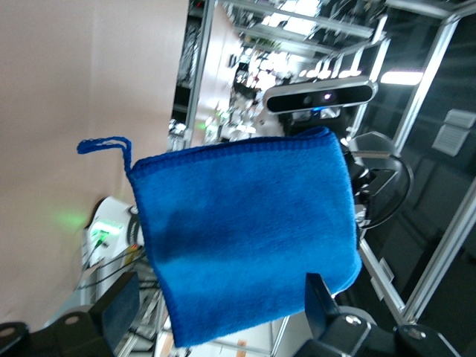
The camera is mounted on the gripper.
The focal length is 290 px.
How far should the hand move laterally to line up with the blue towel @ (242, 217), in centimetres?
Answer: 1.1 to the right
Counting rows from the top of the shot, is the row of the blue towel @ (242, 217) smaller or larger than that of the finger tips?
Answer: smaller
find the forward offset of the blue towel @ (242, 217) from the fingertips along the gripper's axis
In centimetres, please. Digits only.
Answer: 1.6
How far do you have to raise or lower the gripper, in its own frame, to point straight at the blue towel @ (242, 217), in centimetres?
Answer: 3.9 up
